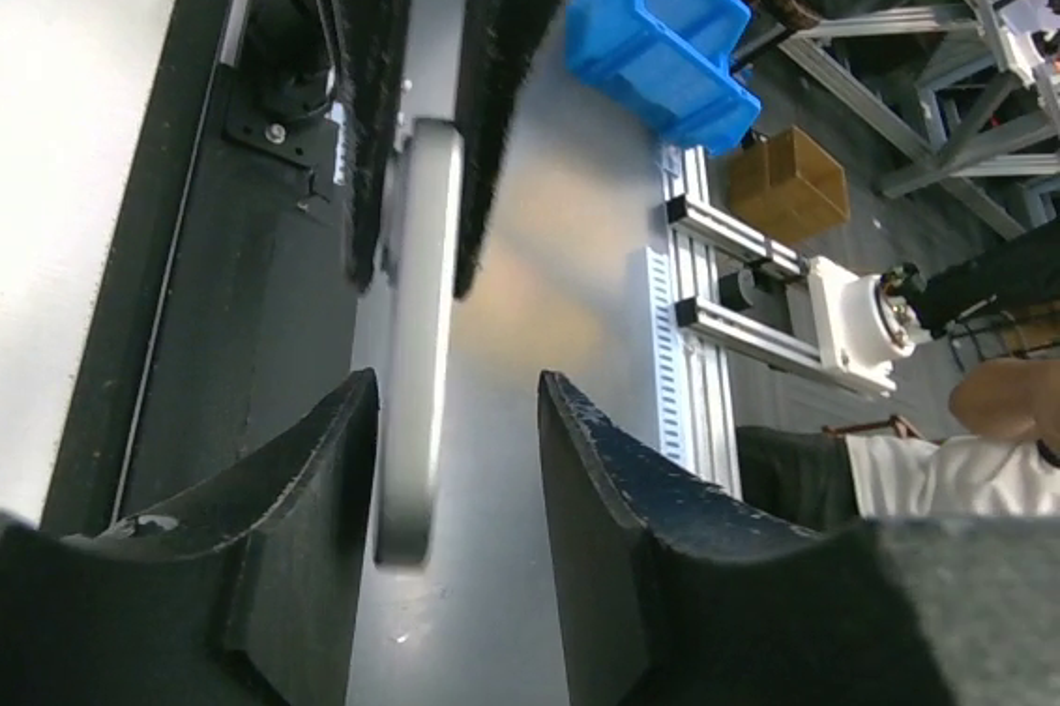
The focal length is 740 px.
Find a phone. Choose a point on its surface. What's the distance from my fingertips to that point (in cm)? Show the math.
Where the fingertips would meet: at (456, 386), depth ≈ 14.9 cm
Phone: at (418, 272), depth ≈ 11.0 cm
Ahead = object depth − fingertip depth = 11.0 − 14.9 = -3.9 cm
Right of the fingertips ≈ -0.5 cm
Down from the fingertips ≈ -2.2 cm
Distance = √(ahead² + right² + down²) = √((-3.9)² + (-0.5)² + (-2.2)²) = 4.5 cm
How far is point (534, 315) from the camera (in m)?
0.654
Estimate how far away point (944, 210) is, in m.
4.359
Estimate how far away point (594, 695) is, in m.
0.084
